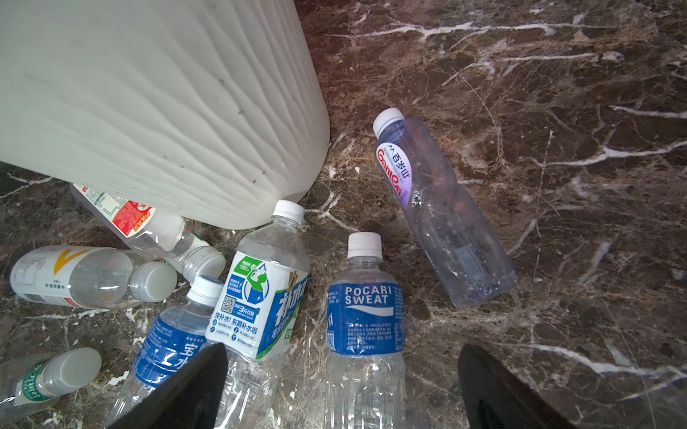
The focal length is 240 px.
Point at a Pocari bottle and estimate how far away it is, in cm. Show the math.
Position in the image: (366, 326)
Endpoints: (327, 330), (404, 330)
Apparent span = 404 - 327 = 77 px
Physical span ~ 6.0 cm
Distance from the camera = focal length * physical span / apparent span = 240 * 6.0 / 77 = 18.7 cm
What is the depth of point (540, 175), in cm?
23.0
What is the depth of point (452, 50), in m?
0.291
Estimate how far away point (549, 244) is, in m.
0.213
